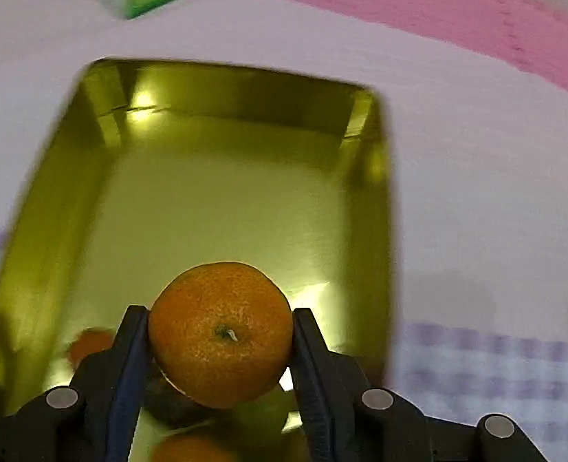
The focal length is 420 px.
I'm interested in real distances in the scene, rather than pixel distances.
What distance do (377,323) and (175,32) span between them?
0.261 m

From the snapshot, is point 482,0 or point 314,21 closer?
point 314,21

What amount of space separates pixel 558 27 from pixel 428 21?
207 mm

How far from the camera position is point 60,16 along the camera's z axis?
300 mm

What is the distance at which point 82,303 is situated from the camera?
0.206 m

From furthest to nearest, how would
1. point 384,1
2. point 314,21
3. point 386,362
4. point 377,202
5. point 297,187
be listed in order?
point 384,1 → point 314,21 → point 297,187 → point 377,202 → point 386,362

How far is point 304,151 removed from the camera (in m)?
0.262

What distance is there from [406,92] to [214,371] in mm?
266

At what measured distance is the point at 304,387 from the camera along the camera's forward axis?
0.095 meters

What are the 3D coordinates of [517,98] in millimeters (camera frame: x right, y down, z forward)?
(208, -109, 317)

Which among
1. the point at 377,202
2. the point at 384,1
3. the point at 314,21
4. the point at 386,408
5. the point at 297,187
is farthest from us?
the point at 384,1

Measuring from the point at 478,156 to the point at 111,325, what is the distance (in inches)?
10.41

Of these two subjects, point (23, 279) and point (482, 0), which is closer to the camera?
point (23, 279)

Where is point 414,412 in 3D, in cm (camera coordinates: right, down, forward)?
(2.7, 3.6, 7.7)

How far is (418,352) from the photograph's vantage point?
21.8 centimetres

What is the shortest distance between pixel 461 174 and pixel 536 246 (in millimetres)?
75

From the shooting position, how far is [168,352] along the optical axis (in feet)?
0.332

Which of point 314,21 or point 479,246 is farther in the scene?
point 314,21

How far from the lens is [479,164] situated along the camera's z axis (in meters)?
0.279

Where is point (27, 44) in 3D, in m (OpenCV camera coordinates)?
(-0.212, -0.157, 0.283)

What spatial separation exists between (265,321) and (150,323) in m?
0.031

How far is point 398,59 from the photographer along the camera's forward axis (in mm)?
314

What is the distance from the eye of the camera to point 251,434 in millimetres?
187
